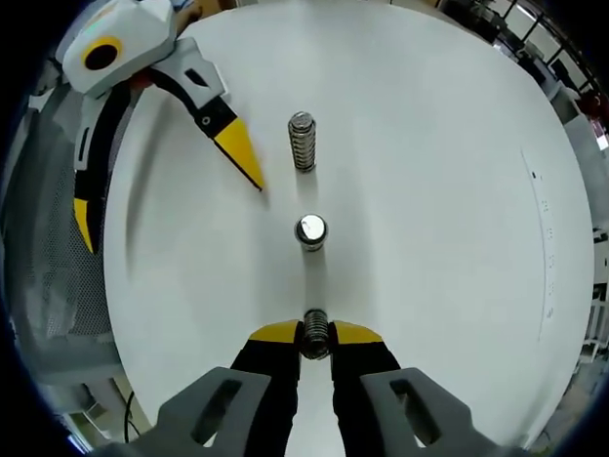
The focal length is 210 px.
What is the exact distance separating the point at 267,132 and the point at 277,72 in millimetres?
89

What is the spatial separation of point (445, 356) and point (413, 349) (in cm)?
4.1

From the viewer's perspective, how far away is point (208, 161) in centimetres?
16.3

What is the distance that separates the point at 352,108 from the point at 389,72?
91 mm

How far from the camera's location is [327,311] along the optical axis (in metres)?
0.14

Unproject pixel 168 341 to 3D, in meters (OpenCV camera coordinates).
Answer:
(-0.125, 0.101, 0.137)

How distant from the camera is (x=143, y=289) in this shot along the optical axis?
0.15m

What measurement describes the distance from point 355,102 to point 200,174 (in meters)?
0.16

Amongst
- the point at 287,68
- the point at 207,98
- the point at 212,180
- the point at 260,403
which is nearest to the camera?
the point at 260,403

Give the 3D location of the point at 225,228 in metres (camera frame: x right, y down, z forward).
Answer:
(-0.061, -0.001, 0.152)

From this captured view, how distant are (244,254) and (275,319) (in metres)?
0.05

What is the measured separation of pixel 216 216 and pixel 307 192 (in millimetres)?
74

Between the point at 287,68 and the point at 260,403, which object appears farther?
the point at 287,68

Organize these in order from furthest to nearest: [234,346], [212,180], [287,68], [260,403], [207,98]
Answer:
[287,68], [212,180], [234,346], [207,98], [260,403]

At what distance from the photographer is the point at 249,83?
178mm

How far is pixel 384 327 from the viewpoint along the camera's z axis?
13.5 cm

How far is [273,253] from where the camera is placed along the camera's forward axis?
5.80 inches

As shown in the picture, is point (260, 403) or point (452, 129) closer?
point (260, 403)

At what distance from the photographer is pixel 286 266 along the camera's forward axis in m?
0.15

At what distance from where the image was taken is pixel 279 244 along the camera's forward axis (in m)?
0.15

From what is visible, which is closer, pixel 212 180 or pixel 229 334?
pixel 229 334

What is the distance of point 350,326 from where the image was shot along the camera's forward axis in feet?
0.33

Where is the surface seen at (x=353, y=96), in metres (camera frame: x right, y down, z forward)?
(0.047, -0.131, 0.170)
